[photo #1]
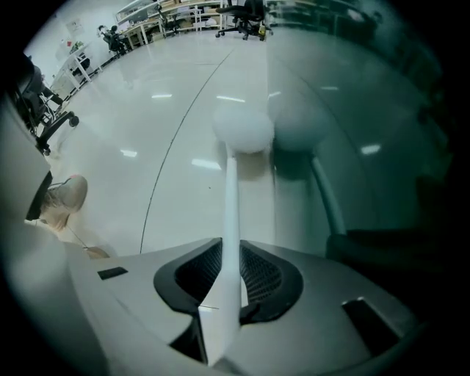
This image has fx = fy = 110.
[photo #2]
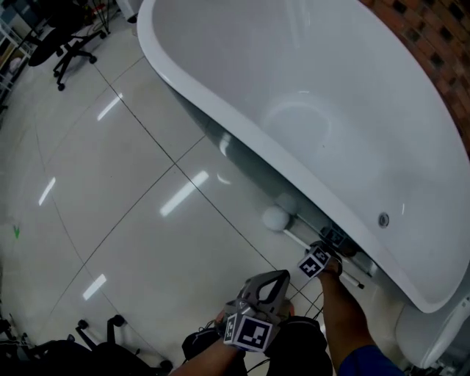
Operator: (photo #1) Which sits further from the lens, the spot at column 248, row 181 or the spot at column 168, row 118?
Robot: The spot at column 168, row 118
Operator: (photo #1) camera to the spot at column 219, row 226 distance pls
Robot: 18.2 cm
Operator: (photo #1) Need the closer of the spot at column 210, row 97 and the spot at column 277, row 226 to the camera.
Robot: The spot at column 277, row 226
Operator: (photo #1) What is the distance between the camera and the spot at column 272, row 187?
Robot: 21.2 cm
